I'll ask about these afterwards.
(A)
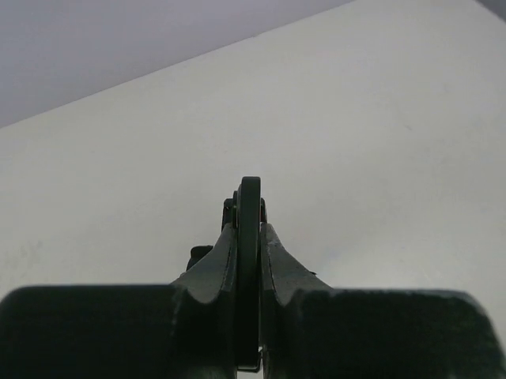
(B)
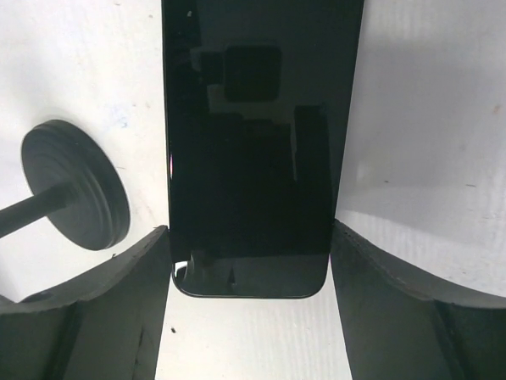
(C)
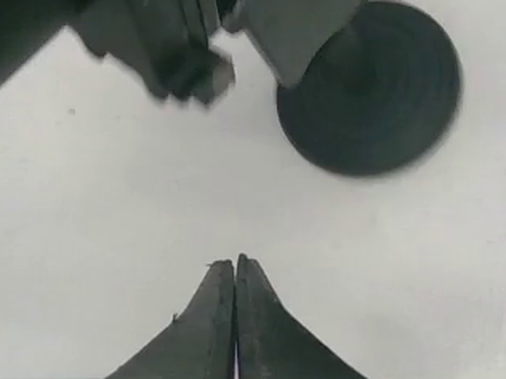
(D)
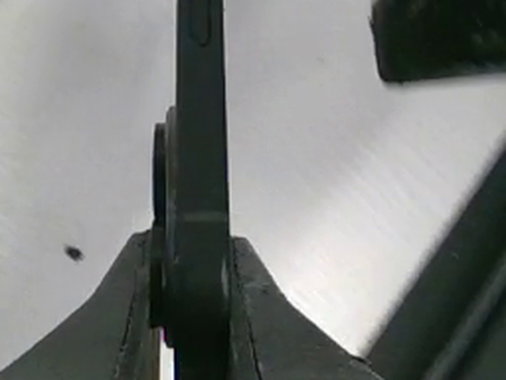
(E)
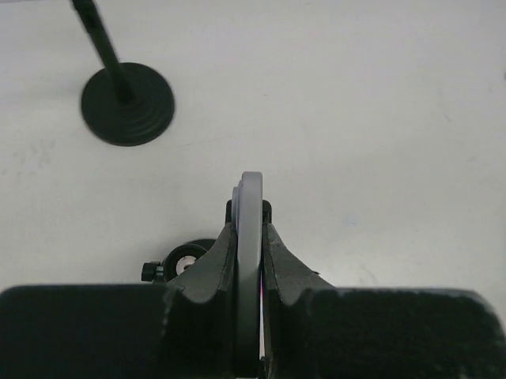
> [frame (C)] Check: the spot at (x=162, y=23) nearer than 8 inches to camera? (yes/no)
Yes.
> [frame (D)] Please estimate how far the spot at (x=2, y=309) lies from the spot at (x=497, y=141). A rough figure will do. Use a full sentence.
The spot at (x=2, y=309) and the spot at (x=497, y=141) are 8 inches apart.
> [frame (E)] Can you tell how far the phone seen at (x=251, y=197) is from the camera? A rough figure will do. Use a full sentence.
The z-distance from the camera to the phone seen at (x=251, y=197) is 4 inches.
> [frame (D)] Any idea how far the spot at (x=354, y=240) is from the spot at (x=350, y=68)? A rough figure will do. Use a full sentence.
The 3D distance between the spot at (x=354, y=240) and the spot at (x=350, y=68) comes to 3 inches.
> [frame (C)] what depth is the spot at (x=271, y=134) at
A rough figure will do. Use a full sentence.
The z-distance from the camera to the spot at (x=271, y=134) is 16 inches.
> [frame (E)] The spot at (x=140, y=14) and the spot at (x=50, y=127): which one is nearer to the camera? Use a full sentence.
When the spot at (x=140, y=14) and the spot at (x=50, y=127) are compared by distance to the camera, the closer is the spot at (x=50, y=127).
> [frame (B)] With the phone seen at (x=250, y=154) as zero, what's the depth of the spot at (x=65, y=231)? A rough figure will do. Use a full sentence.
The additional distance from the camera to the spot at (x=65, y=231), beyond the phone seen at (x=250, y=154), is 6 inches.
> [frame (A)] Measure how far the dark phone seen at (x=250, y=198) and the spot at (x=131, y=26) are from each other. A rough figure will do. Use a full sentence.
The distance separating the dark phone seen at (x=250, y=198) and the spot at (x=131, y=26) is roughly 17 inches.
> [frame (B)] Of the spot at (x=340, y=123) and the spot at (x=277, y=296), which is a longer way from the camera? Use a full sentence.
Comparing how far the spot at (x=340, y=123) and the spot at (x=277, y=296) are from the camera, the farther is the spot at (x=277, y=296).
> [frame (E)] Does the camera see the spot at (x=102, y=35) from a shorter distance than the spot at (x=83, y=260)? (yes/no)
Yes.
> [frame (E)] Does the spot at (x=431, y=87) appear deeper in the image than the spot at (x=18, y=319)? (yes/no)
Yes.
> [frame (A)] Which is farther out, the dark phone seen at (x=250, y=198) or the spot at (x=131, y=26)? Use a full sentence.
As for the dark phone seen at (x=250, y=198) and the spot at (x=131, y=26), the farther away is the spot at (x=131, y=26).
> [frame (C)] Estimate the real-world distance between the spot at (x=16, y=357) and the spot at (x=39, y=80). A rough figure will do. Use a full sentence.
The distance of the spot at (x=16, y=357) from the spot at (x=39, y=80) is about 8 inches.
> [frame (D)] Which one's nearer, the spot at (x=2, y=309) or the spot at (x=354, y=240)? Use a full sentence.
The nearer to the camera, of the spot at (x=2, y=309) and the spot at (x=354, y=240), is the spot at (x=2, y=309).
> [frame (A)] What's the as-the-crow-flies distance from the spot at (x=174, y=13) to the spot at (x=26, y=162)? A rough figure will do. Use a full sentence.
The distance separating the spot at (x=174, y=13) and the spot at (x=26, y=162) is roughly 12 inches.
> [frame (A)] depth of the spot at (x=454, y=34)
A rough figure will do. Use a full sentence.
The spot at (x=454, y=34) is at a depth of 20 inches.
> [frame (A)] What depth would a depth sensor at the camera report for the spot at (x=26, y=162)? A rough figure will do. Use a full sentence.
The distance from the camera to the spot at (x=26, y=162) is 18 inches.
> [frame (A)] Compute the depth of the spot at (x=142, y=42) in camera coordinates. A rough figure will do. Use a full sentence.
The distance between the lens and the spot at (x=142, y=42) is 18 inches.
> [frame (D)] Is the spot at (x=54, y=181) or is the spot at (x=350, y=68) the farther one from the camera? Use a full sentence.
Between the spot at (x=350, y=68) and the spot at (x=54, y=181), the one that lies farther from the camera is the spot at (x=350, y=68).
